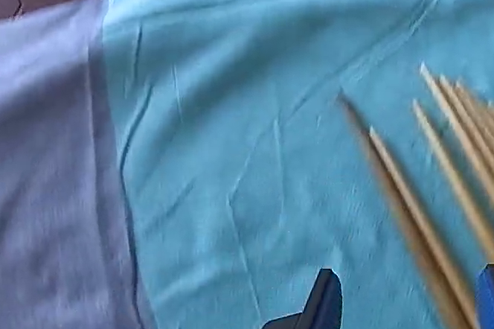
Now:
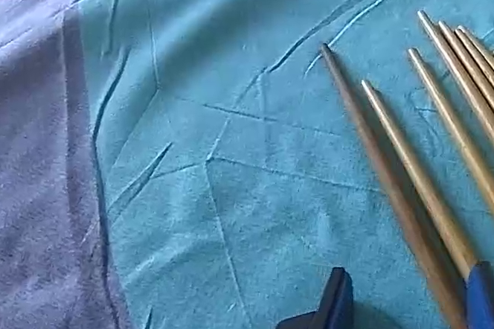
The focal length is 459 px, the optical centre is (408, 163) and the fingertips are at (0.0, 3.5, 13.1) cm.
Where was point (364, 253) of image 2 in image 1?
[372, 284]
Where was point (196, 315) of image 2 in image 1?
out of view
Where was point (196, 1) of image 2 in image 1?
[217, 43]
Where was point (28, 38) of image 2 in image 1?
[54, 65]
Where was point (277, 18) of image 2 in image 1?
[292, 65]
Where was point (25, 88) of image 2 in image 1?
[51, 114]
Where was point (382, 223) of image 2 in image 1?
[388, 258]
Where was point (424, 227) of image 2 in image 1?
[428, 259]
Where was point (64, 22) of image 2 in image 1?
[89, 54]
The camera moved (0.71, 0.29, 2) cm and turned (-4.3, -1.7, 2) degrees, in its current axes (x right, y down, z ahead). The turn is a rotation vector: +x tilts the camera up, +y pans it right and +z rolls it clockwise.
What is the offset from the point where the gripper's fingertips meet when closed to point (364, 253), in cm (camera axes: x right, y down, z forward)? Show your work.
Same point in image 1: (372, 284)
Lens distortion: small
Corrected for the turn = (372, 284) rotated by (4.3, 1.7, -2) degrees = (390, 249)
Parallax in x = 390 - 364 = 26 px
Pixels from centre = 390 - 408 = -18 px
Depth = (focal length · move right - pixels from centre · move ahead) / parallax = (459 · 0.71 - (-18) · 2) / 26 = (325.89 - (-36)) / 26 = 361.89 / 26 = 13.9 cm
Right of the camera = (x - centre x) · depth / focal length = (364 - 408) · 13.9 / 459 = -1.3 cm
Down from the camera = (y - centre y) · depth / focal length = (253 - 163) · 13.9 / 459 = 2.7 cm
From the fingertips = (right, down, depth) - fingertips = (-1.3, 2.7, 13.9) - (0.0, 3.5, 13.1) = (-1.3, -0.8, 0.8) cm
Is that point where the fingertips would close? maybe
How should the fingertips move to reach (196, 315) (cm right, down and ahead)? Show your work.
Same point in image 1: out of view, so can't triangulate
Depth ≈ 11.7 cm
Right of the camera ≈ -6.1 cm
Down from the camera ≈ 4.4 cm
From the fingertips = (right, down, depth) - fingertips = (-6.1, 4.4, 11.7) - (0.0, 3.5, 13.1) = (-6.1, 0.9, -1.4) cm
Is that point where the fingertips would close? no
